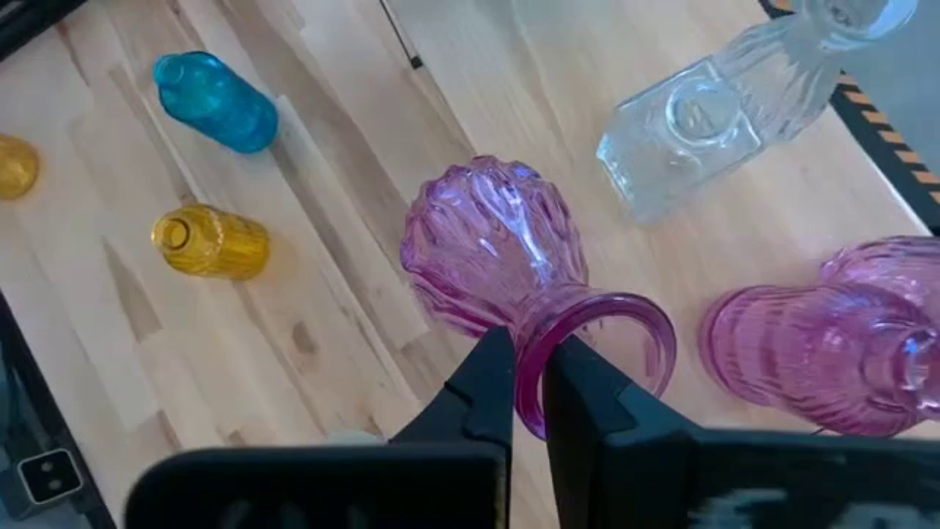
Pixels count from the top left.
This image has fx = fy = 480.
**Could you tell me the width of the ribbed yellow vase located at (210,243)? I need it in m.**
0.057 m

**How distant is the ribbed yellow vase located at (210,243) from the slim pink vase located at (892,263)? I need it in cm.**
44.2 cm

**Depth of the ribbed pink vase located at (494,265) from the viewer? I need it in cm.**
12.8 cm

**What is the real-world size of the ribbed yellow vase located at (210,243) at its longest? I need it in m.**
0.097 m

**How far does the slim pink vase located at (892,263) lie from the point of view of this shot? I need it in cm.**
22.2 cm

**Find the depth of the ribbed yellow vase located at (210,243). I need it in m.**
0.383 m

